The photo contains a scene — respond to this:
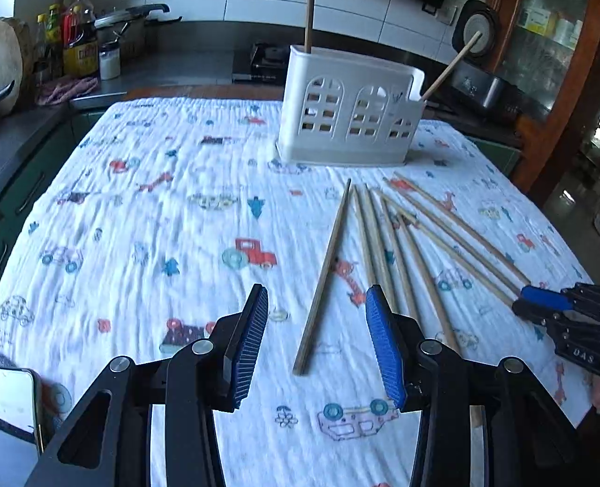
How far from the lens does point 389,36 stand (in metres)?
0.960

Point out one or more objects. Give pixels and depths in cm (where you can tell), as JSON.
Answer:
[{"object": "phone", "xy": [9, 403]}, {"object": "patterned cloth", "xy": [150, 222], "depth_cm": 25.0}, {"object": "white utensil holder", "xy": [346, 124], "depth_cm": 32.9}]

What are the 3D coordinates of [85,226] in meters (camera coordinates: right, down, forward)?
(-0.216, -0.012, 0.228)

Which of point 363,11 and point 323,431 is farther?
point 363,11

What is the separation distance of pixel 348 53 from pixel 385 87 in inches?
2.92

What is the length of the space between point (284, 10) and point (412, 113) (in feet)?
2.934

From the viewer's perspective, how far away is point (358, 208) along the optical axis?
30.6 cm

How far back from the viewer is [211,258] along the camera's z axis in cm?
23.6

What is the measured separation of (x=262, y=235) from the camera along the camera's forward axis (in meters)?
0.262

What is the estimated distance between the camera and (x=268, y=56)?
2.402 ft

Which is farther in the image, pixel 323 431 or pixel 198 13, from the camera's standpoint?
pixel 198 13

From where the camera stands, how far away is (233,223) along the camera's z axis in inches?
10.53

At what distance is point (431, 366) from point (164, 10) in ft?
3.336

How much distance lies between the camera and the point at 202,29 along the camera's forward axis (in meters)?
0.807

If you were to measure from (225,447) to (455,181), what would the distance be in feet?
1.506

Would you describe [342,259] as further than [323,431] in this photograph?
Yes

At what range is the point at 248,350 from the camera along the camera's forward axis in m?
0.088

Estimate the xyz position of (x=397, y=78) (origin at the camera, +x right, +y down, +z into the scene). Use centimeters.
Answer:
(11.5, -19.7, 29.0)
